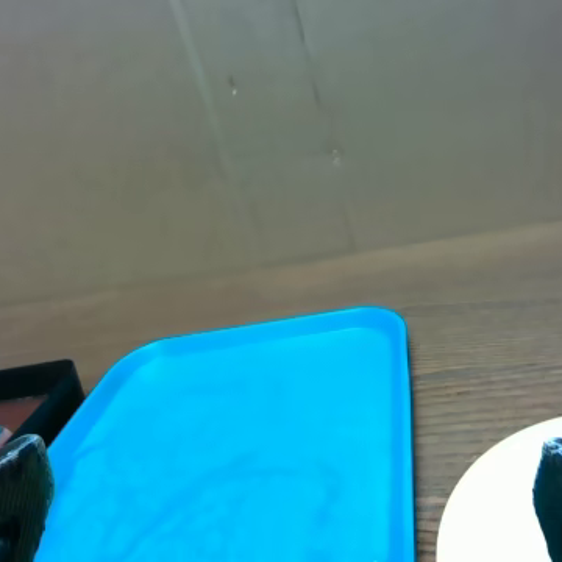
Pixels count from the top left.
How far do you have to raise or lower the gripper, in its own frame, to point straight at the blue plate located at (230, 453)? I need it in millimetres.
down 205
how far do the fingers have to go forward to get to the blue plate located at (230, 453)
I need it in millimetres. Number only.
219
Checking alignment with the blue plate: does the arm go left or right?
left
